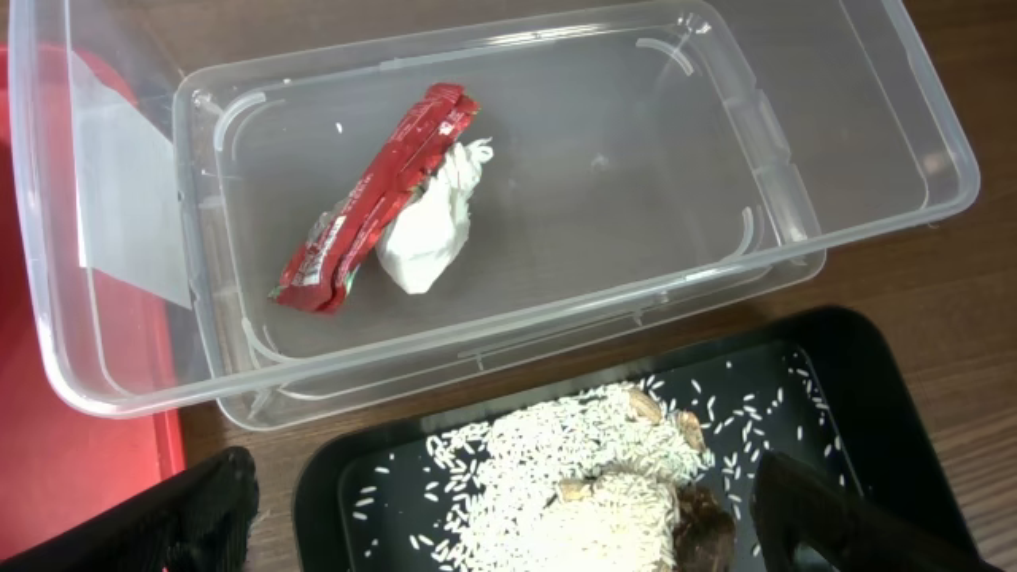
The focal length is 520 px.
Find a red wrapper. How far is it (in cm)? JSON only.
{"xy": [315, 280], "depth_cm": 20.9}
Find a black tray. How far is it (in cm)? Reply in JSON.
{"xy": [820, 351], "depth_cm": 26.2}
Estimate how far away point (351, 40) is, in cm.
28.6
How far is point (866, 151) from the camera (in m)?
0.227
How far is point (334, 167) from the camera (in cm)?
26.4
